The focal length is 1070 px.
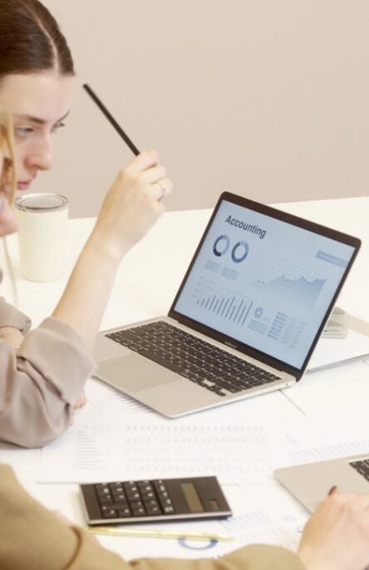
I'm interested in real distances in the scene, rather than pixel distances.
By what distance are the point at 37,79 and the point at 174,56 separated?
6.10 feet

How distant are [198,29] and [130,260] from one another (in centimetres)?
149

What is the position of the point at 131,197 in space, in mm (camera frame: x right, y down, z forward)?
(-74, -123, 1517)

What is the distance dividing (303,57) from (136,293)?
1.84m

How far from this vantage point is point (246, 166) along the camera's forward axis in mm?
3515

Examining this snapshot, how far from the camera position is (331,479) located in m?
1.24

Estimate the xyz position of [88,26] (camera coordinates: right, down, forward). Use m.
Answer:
(-0.28, -0.75, 3.15)

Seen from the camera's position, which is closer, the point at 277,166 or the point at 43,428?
the point at 43,428

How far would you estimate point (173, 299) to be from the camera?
1.78m

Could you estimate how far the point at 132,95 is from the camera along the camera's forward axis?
3274 millimetres

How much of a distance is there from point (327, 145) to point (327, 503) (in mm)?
2604

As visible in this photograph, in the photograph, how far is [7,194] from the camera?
1.07 metres

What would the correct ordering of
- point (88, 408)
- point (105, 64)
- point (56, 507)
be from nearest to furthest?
1. point (56, 507)
2. point (88, 408)
3. point (105, 64)

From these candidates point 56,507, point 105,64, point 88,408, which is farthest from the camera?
point 105,64

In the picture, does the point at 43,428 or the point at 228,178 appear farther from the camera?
the point at 228,178

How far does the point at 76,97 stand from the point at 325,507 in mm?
2283

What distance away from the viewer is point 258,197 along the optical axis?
358 centimetres

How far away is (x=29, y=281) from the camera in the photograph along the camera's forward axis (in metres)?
1.88

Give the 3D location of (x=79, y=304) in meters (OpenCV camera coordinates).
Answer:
(-0.14, 0.03, 1.41)

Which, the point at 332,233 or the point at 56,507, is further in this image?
the point at 332,233

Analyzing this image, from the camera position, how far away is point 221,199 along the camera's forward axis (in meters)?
1.67

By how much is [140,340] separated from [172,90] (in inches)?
71.8

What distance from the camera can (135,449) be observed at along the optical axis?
4.33 ft
